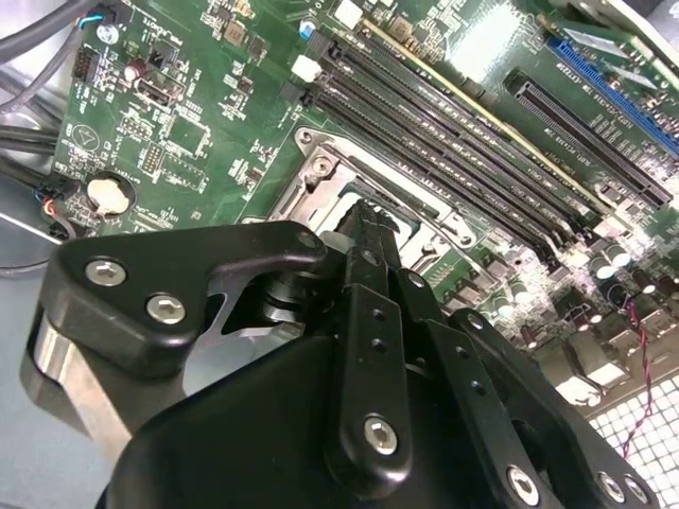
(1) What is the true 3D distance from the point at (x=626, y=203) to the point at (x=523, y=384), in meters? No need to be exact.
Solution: 0.14
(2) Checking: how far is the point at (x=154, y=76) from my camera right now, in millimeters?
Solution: 169
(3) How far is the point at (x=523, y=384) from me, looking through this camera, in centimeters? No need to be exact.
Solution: 10
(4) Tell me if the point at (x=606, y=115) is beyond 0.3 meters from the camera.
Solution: No.
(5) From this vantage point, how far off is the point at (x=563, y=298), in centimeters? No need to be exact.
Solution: 23
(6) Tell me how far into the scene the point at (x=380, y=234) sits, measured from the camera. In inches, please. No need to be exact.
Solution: 6
